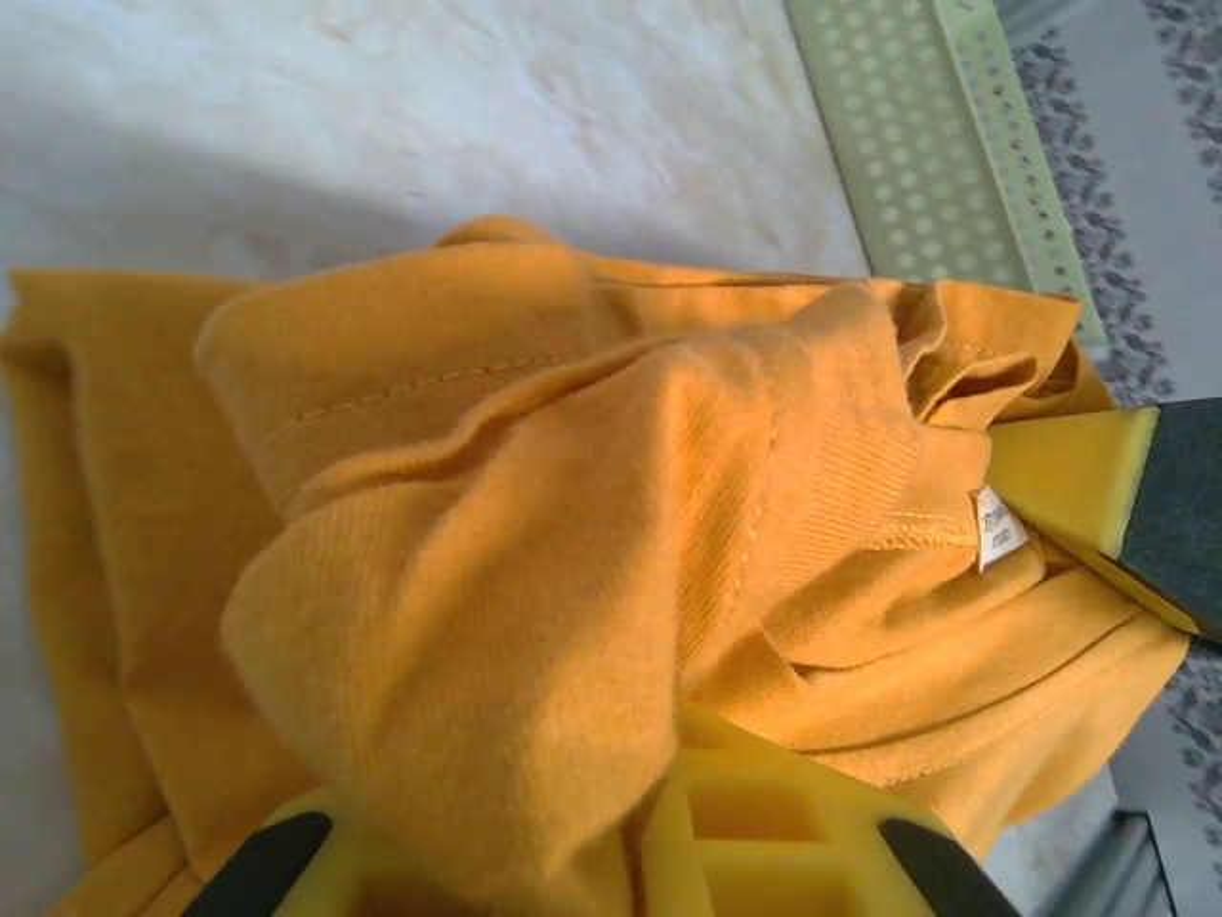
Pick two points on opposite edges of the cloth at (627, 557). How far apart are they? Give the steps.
Actual span: about 17.3 cm
Edges: (38, 619), (974, 522)
Apparent span = sqrt((974 - 38)^2 + (619 - 522)^2) = 941 px
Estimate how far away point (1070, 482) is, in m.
0.164
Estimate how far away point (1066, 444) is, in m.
0.167
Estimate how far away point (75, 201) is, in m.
0.148
